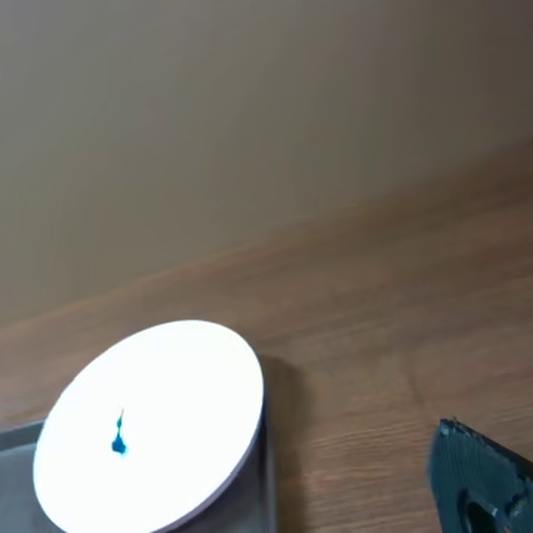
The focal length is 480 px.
How far laterally do the gripper fingers have to travel to be aligned with the dark grey tray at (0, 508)?

15.6 centimetres left.

How far ahead of the fingertips, along the gripper's axis, is the dark grey tray?

18.7 centimetres.

quick one: wrist camera frame, up or down for the fingers to point at the dark grey tray

Down.

